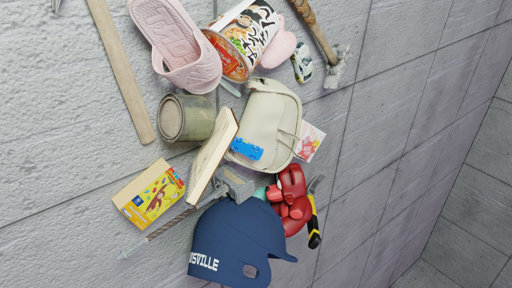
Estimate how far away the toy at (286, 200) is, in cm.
98.7
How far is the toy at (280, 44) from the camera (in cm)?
77.4
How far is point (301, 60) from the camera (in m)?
0.868
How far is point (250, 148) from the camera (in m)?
0.796
